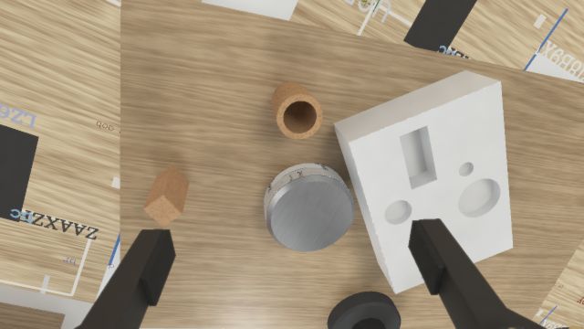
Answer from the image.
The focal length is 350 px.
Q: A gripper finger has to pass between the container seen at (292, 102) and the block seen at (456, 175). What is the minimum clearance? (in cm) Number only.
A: 3
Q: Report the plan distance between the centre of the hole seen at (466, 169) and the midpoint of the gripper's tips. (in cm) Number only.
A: 19
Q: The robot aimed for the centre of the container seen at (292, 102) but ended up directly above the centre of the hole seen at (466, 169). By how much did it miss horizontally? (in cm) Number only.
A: 16
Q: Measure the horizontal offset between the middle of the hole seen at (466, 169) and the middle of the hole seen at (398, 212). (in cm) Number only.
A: 7
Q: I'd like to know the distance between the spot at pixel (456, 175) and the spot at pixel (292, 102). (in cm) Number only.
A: 17
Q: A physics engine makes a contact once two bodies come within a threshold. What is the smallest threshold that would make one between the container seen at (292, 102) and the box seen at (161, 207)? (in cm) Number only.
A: 10
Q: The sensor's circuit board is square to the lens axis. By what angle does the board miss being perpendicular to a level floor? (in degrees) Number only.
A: 63
